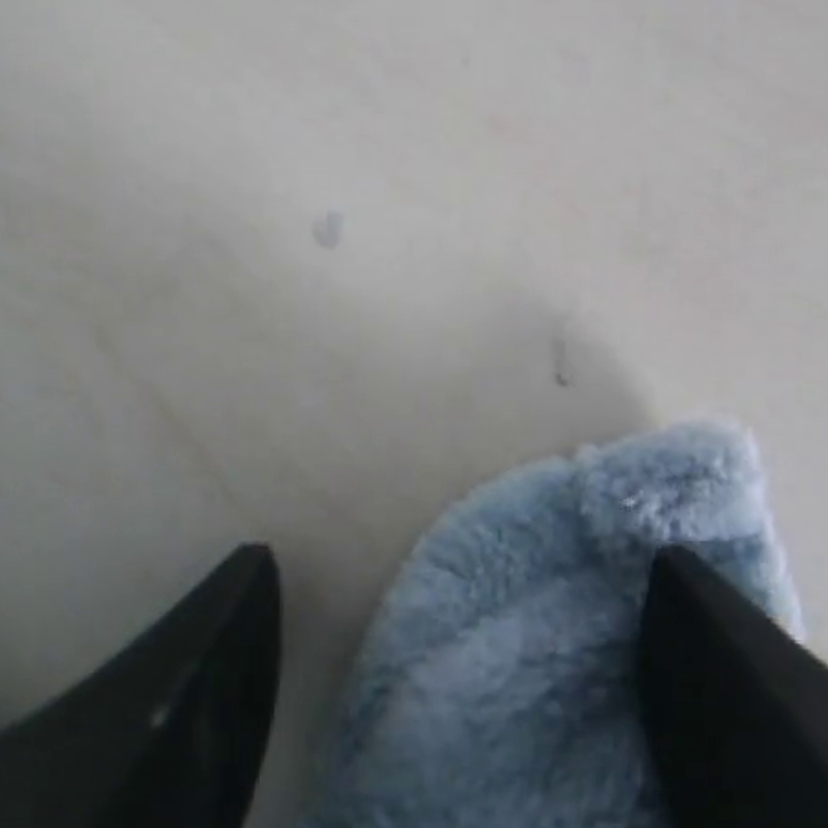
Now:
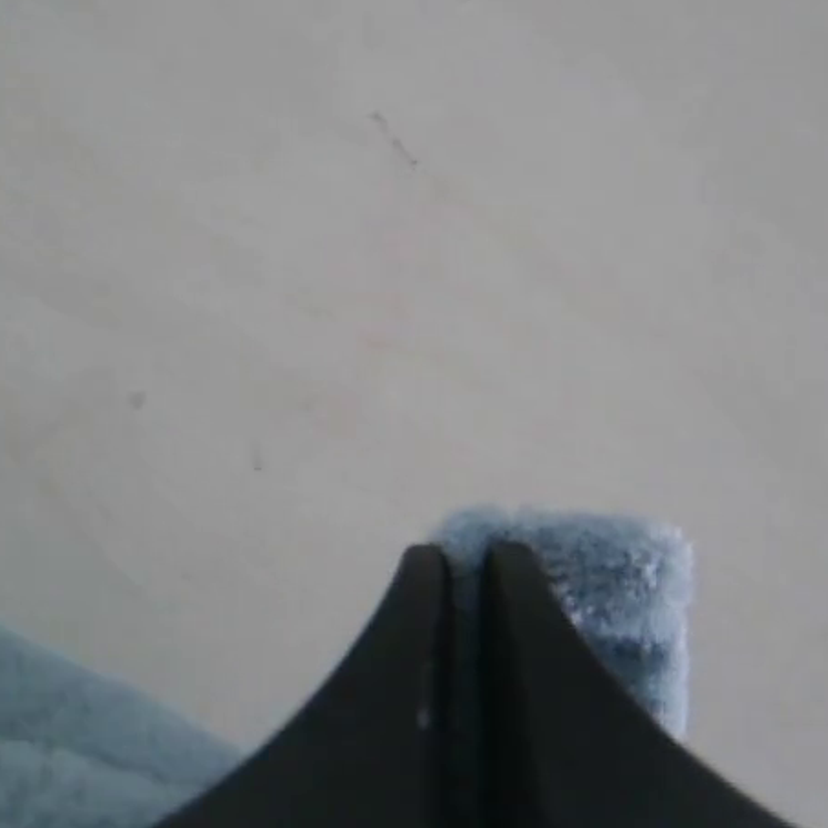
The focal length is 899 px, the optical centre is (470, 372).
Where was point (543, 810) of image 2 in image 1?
on the gripper
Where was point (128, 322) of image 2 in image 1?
[320, 28]
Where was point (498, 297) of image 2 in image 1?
out of view
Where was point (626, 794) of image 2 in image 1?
on the gripper
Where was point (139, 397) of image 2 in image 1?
[345, 201]
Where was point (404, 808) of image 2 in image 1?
on the gripper
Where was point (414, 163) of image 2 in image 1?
out of view
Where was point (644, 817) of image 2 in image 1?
on the gripper
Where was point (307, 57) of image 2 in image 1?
out of view
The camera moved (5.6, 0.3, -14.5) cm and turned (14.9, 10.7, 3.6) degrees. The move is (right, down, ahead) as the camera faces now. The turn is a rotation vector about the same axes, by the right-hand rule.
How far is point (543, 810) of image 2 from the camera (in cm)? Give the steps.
In image 1: it moves with the camera, so can't triangulate
Estimated depth ≈ 6.3 cm
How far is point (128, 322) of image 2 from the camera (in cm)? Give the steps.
In image 1: (320, 28)
Lens distortion: small
Corrected for the turn = (320, 28) rotated by (-14.9, -10.7, -3.6) degrees = (140, 282)
Parallax in y = 282 - 322 = -40 px
Pixels from centre = 282 - 372 = -90 px
Depth = (focal length × move down - pixels from centre × move ahead) / parallax = (899 × 0.3 - (-90) × (-14.5)) / (-40) = (269.7 - 1305) / (-40) = -1035.3 / (-40) = 25.9 cm
